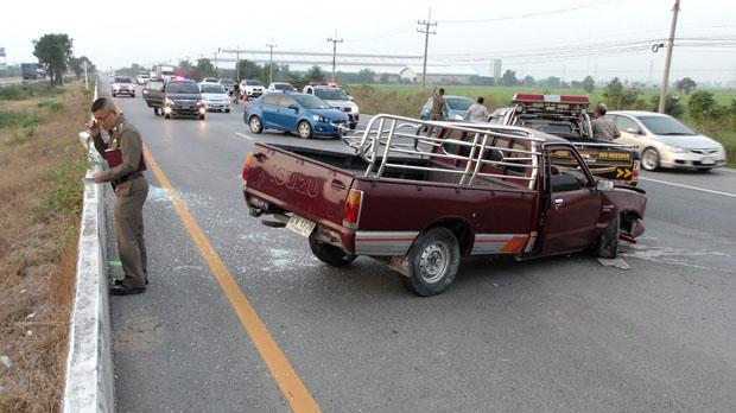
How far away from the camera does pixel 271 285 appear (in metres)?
5.85

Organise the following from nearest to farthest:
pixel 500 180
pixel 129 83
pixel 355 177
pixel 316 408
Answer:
pixel 316 408 → pixel 355 177 → pixel 500 180 → pixel 129 83

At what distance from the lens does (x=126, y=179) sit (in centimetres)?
546

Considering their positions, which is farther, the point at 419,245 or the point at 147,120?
the point at 147,120

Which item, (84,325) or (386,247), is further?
(386,247)

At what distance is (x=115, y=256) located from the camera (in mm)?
6512

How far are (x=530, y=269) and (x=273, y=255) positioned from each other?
2.78 meters

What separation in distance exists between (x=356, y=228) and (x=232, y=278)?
1621mm

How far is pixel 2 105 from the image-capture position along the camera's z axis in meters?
53.9

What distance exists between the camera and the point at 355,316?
5.20 metres

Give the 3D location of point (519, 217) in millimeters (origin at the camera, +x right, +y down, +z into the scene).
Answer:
(1479, 110, 6133)

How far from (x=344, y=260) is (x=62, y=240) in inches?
128

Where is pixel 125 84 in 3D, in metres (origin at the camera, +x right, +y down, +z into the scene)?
(-18.98, -9.52, 49.09)

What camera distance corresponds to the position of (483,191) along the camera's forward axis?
5750mm

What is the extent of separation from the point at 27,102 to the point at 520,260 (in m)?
63.4

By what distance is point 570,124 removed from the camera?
12.0m

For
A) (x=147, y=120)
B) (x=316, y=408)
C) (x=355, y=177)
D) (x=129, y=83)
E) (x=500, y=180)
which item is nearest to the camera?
(x=316, y=408)

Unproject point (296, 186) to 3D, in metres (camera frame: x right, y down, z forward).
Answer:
(-0.64, -0.17, 5.57)

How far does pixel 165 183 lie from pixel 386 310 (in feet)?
22.6

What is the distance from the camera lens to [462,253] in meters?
5.96

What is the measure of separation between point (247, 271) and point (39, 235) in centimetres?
334

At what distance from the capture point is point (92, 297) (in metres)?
4.29
